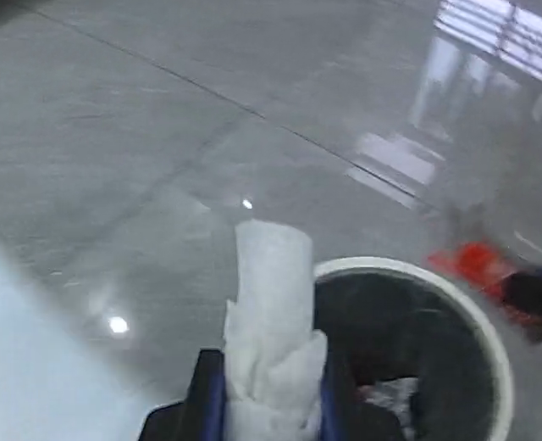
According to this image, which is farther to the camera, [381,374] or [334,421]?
[381,374]

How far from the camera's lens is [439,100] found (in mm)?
1234

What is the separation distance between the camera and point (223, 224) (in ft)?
2.909

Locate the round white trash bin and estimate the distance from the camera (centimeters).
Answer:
(491,362), 45.2 centimeters

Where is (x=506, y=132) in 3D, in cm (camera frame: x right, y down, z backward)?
(58.5, -21.9, -118.9)

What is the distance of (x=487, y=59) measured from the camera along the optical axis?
1435 mm

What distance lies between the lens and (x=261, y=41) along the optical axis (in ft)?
4.297

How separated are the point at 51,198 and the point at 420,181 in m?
0.713

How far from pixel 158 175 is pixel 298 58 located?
533 mm

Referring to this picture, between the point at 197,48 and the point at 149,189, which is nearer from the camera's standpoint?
the point at 149,189

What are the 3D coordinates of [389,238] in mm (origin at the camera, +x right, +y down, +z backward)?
(209, 32, -908)

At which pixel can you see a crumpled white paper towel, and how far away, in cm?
(275,337), 12.6 cm

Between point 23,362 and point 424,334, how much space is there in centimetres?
42.6

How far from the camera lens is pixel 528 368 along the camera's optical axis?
29.89 inches

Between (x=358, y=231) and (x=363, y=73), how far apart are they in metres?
0.536

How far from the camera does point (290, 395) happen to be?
0.379 ft

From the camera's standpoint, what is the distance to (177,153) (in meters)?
0.988

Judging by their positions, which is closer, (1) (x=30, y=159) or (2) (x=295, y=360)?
(2) (x=295, y=360)

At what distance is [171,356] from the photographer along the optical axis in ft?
2.339
